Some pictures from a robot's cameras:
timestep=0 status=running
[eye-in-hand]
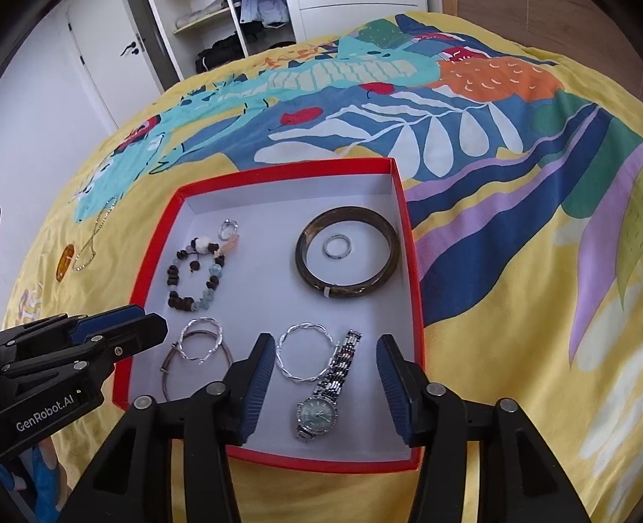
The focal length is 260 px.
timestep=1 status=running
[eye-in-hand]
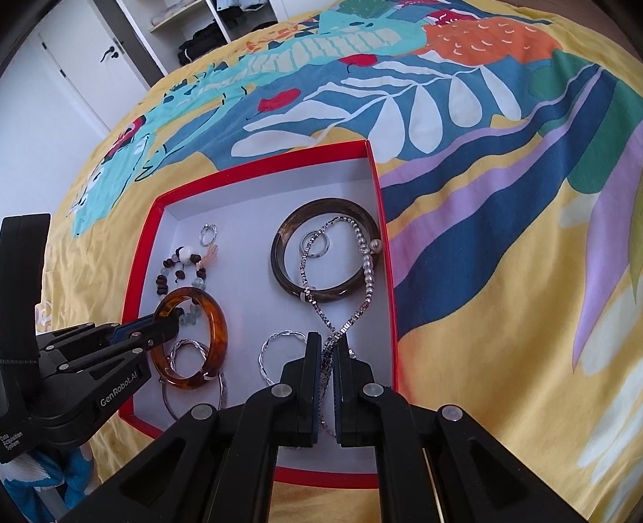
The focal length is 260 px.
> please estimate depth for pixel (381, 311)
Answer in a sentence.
The camera is separated from pixel (381, 311) by 0.146 metres.
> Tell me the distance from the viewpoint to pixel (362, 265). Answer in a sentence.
The camera is separated from pixel (362, 265) by 0.160 metres.
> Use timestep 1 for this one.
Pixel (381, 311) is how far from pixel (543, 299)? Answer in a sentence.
The distance of pixel (543, 299) from pixel (381, 311) is about 0.105 metres.
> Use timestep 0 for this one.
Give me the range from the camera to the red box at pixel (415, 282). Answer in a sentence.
The estimated depth of the red box at pixel (415, 282) from the camera is 0.131 metres.
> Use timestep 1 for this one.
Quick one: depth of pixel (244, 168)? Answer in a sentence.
The picture puts pixel (244, 168) at a depth of 0.187 metres.
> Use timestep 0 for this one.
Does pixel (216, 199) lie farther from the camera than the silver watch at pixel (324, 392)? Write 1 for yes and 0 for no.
1
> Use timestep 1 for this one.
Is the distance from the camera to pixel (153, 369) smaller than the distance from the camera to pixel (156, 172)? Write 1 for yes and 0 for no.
1
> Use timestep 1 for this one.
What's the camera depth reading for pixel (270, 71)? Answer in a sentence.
The range from the camera to pixel (270, 71) is 0.358 metres.
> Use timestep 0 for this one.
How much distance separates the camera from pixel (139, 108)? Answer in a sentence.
The camera depth at pixel (139, 108) is 1.326 metres.
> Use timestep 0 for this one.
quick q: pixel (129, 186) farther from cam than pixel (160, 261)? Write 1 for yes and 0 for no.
1
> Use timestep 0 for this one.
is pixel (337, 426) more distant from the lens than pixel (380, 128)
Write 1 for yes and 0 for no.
0
